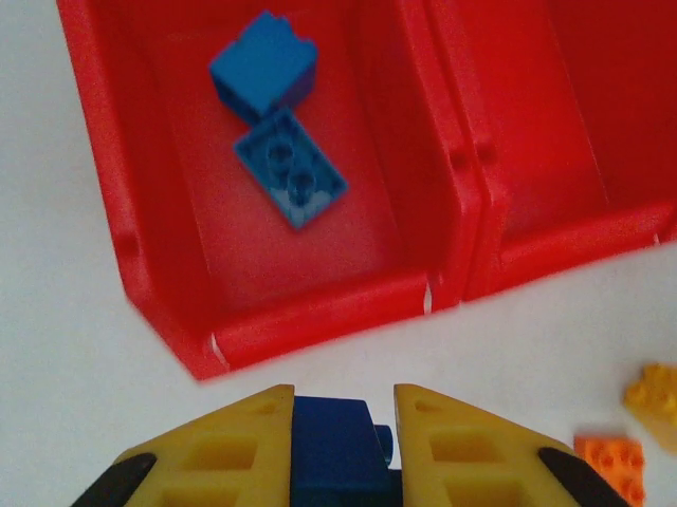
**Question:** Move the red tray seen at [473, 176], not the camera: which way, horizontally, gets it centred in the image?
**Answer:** Left.

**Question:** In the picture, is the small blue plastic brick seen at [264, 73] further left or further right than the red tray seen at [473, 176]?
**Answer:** Left.

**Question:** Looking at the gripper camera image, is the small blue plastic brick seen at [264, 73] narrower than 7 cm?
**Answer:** Yes.

